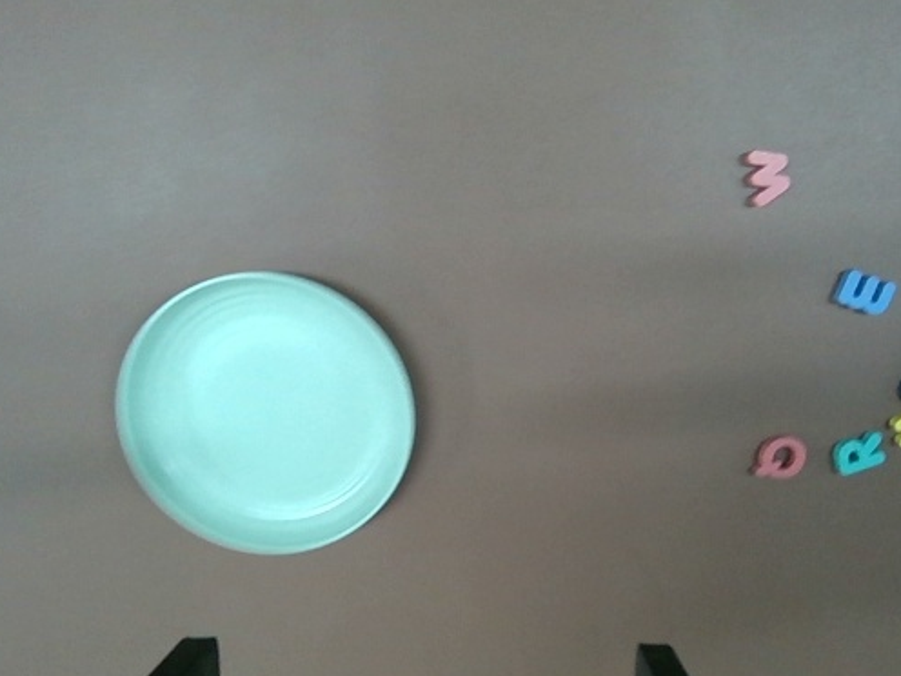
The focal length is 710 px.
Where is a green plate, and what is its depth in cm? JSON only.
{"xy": [269, 411], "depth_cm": 50.2}
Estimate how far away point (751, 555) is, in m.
0.549
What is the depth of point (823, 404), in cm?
51.7
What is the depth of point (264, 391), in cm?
49.8
